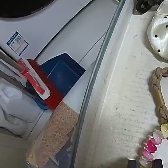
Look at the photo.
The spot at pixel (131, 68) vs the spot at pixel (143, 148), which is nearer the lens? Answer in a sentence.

The spot at pixel (143, 148) is in front.

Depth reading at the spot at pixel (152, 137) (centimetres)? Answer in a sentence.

The camera is 11.9 cm from the spot at pixel (152, 137).

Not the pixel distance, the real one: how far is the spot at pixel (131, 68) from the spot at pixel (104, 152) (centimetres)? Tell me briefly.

About 7.1 cm, straight-line.

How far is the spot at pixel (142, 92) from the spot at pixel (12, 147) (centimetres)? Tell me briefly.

Approximately 64.1 cm.

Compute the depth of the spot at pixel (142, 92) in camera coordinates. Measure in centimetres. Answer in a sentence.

It's about 13.9 cm away.

